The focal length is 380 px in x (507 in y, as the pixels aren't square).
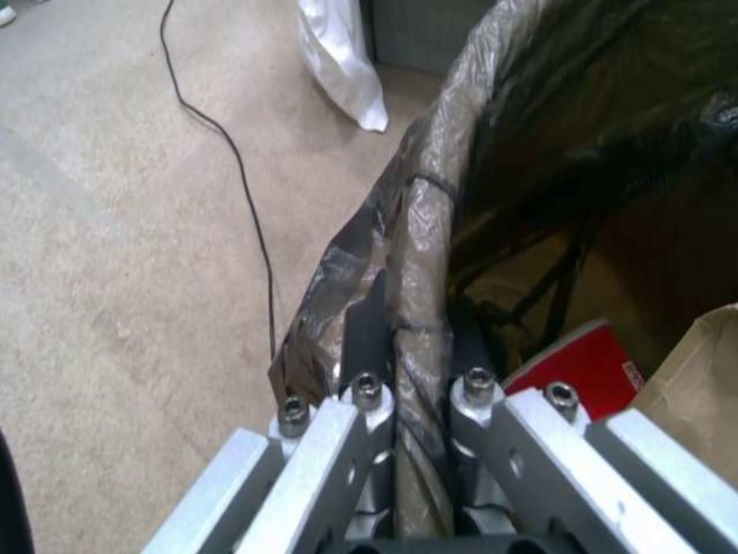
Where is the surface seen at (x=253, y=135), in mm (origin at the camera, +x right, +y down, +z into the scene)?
(-254, -233, 827)

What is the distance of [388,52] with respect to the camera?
2.976ft

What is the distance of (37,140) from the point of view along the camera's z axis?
2.837ft

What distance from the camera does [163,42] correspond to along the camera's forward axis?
3.464ft

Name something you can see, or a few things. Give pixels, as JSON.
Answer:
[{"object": "red cup", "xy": [589, 361]}]

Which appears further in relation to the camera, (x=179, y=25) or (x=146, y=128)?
(x=179, y=25)

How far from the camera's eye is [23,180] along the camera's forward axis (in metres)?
0.80

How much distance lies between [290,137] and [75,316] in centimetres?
46.5

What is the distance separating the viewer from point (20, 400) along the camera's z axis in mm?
556

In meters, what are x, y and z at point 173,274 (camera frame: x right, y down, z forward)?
(-0.342, -0.004, 0.655)

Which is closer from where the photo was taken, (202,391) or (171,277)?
(202,391)

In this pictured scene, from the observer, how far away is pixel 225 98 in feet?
2.96

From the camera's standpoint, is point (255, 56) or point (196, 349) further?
point (255, 56)

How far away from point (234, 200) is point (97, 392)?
332 mm

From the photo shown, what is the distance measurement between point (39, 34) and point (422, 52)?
1.16m

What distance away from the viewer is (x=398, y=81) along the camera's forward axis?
89.8 cm

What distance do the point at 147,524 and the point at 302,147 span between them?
566 mm

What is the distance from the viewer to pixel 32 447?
521 millimetres
